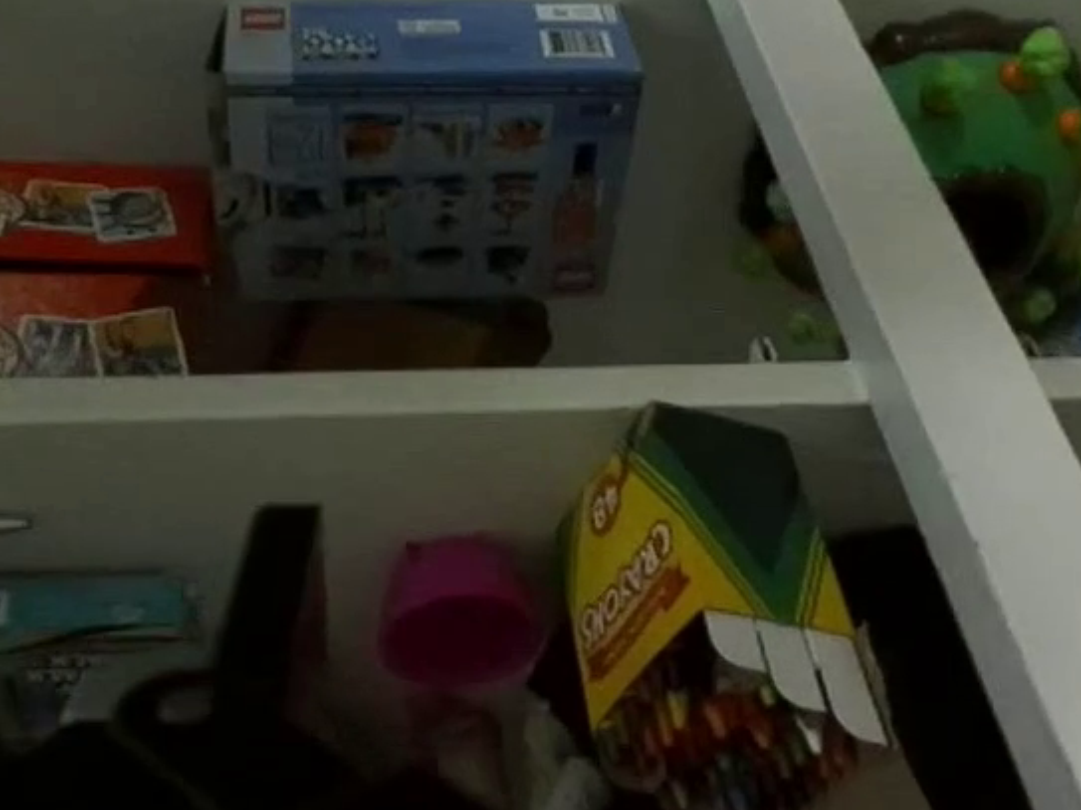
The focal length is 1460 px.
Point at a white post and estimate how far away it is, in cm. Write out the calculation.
Location: (864, 188)
Endpoints: (842, 331), (983, 274)
Span in the image = √((983 − 842)² + (331 − 274)²) = 152 px
Real span ≈ 5.1 cm
Distance = focal length × real span ÷ span in the image = 1460 × 5.1 ÷ 152 = 49.0 cm
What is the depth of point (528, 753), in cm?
58.6
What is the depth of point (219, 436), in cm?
48.0
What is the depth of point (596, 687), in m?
0.475
